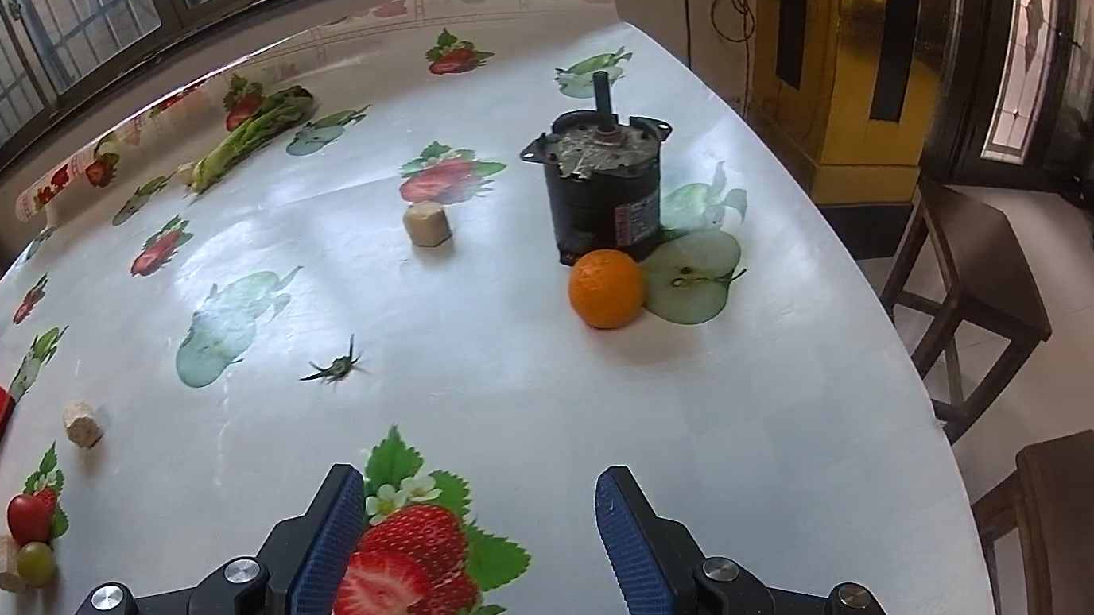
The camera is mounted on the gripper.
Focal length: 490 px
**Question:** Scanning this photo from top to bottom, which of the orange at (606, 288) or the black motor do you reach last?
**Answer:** The orange

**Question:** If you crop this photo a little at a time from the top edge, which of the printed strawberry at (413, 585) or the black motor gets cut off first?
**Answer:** The black motor

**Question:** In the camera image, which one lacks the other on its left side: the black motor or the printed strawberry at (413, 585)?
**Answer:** The printed strawberry

